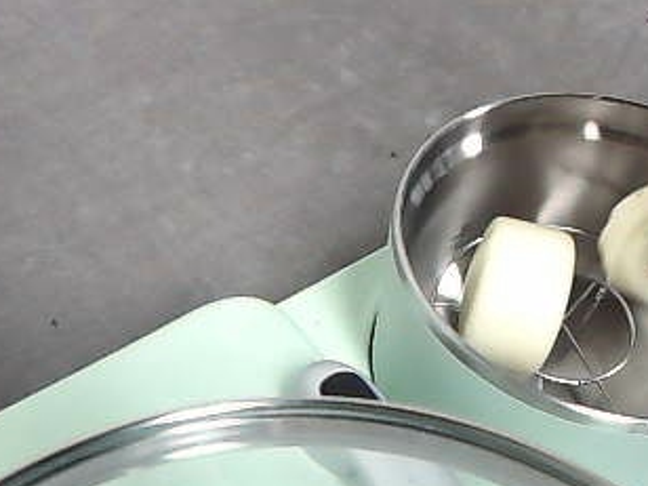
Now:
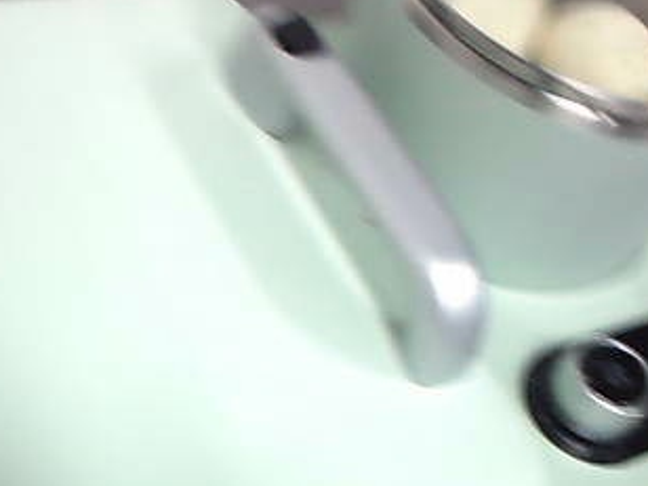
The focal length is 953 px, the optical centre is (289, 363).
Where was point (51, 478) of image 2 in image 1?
out of view
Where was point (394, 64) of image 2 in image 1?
[435, 379]
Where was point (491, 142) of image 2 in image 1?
[547, 445]
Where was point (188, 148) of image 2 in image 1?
out of view
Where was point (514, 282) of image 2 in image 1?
out of view
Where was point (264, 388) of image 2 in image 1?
out of view
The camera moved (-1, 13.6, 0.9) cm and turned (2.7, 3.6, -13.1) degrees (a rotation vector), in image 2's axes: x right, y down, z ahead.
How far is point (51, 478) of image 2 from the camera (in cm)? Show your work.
In image 1: out of view, so can't triangulate
Estimated depth ≈ 24.9 cm
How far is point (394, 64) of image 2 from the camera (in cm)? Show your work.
In image 1: (435, 379)
Lens distortion: small
Without the rotation = (435, 379) rotated by (-2.7, -3.6, 13.1) degrees = (363, 449)
Shift in y = 449 - 64 = 385 px
Pixels from centre = 449 - 363 = 86 px
Depth = (focal length * move down - pixels from centre * move ahead) / shift = (953 * 13.6 - 86 * 0.9) / 385 = (12960.8 - 77.4) / 385 = 12883.4 / 385 = 33.5 cm
